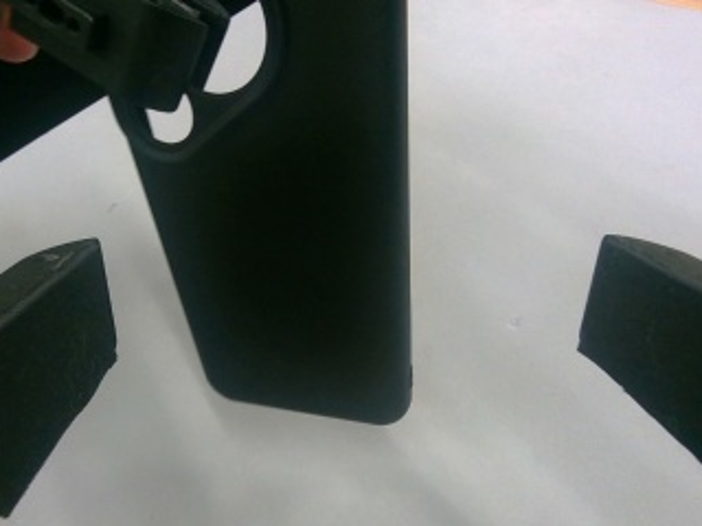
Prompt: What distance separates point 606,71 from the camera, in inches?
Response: Depth: 12.0 in.

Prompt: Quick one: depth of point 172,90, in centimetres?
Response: Roughly 10.5 cm.

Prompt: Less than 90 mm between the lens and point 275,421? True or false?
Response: false

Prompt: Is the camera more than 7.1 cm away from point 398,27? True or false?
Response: true

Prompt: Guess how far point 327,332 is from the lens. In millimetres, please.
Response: I'd say 144 mm.

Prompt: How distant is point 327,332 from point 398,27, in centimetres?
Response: Estimated: 8.5 cm.

